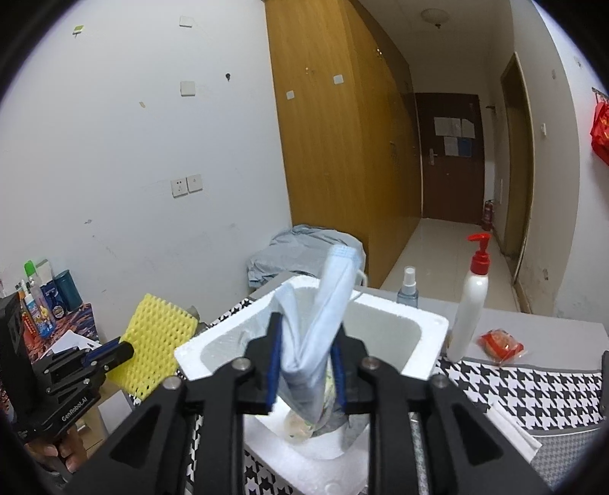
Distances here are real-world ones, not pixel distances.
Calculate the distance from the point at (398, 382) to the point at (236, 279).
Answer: 1.383 m
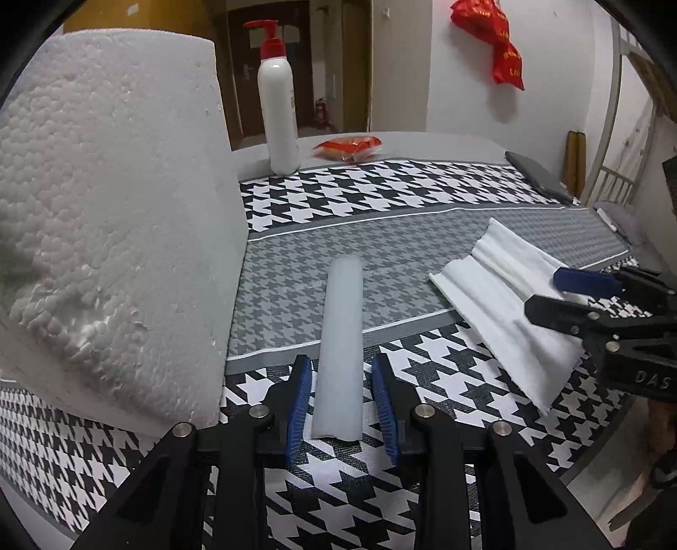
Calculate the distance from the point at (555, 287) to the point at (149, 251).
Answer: 0.248 m
